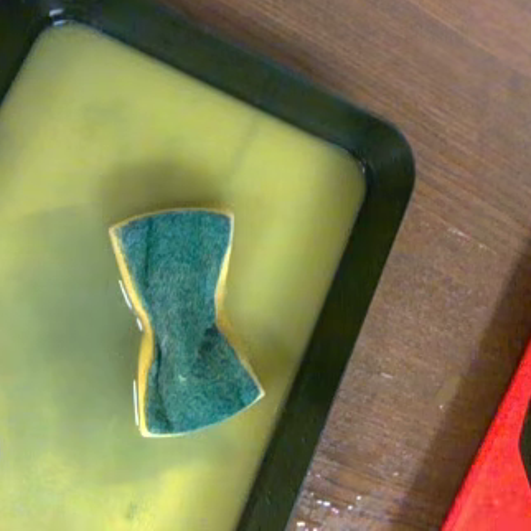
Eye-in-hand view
Prompt: Horizontal alignment with the black-rimmed tray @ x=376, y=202 requires moving which way, left or right?
Response: Right

Prompt: Can you tell me the distance from the gripper's fingers to the sponge in m?
Response: 0.13 m

Prompt: With 0.38 m more along my pointing direction, would I still be short of the black-rimmed tray?
Response: No

